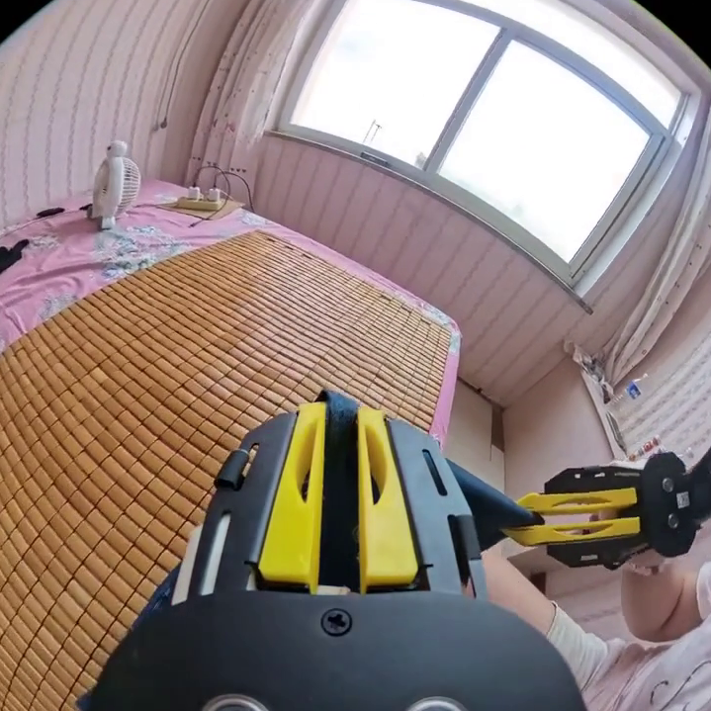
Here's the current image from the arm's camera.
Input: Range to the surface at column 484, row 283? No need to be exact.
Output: 172 centimetres
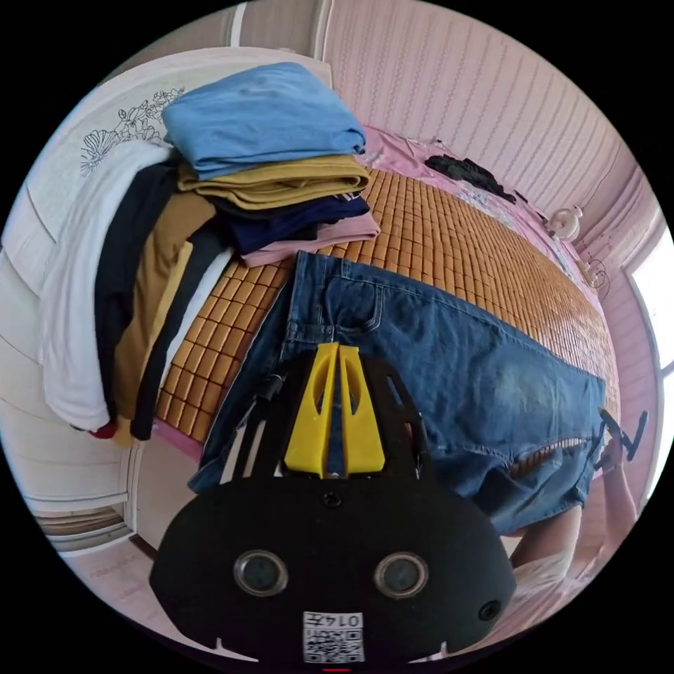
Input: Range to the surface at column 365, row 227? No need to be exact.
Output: 36 centimetres
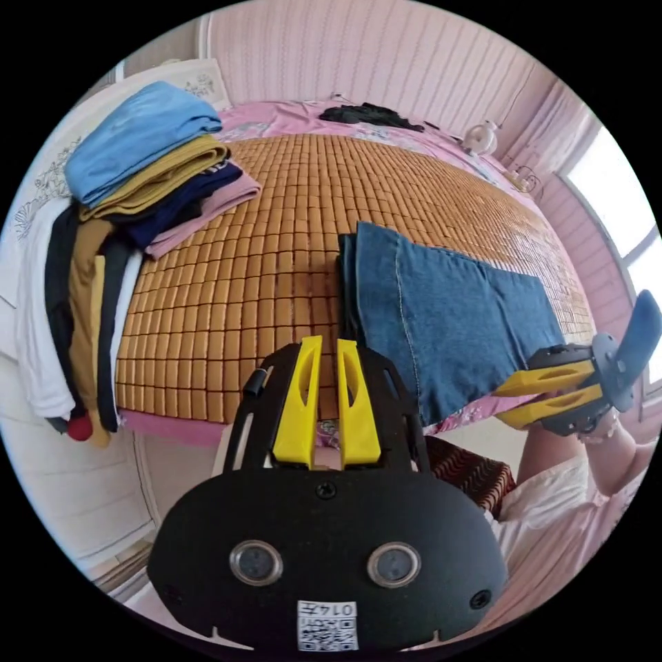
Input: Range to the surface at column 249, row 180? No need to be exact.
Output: 33 centimetres
